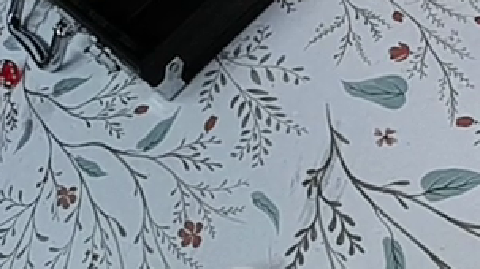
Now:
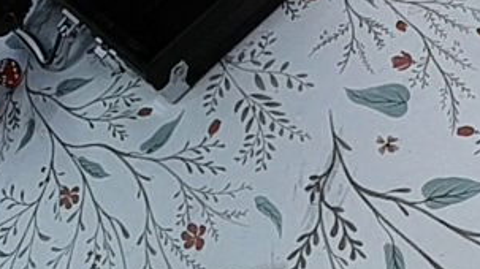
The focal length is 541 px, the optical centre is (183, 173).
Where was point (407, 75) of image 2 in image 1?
[405, 66]
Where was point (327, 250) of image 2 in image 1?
[325, 246]
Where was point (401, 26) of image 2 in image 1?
[398, 16]
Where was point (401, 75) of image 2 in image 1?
[398, 66]
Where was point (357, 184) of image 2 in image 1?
[355, 178]
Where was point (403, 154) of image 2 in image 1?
[401, 146]
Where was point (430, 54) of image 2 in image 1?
[427, 44]
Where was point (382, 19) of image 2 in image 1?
[378, 10]
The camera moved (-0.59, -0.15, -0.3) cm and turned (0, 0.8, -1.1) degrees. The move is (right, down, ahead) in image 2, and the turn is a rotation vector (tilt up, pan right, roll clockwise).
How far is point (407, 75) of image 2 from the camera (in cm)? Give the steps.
In image 1: (405, 66)
Lens distortion: too large to triangulate
Depth ≈ 25.0 cm
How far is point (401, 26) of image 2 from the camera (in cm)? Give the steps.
In image 1: (398, 16)
Lens distortion: too large to triangulate
Depth ≈ 26.6 cm
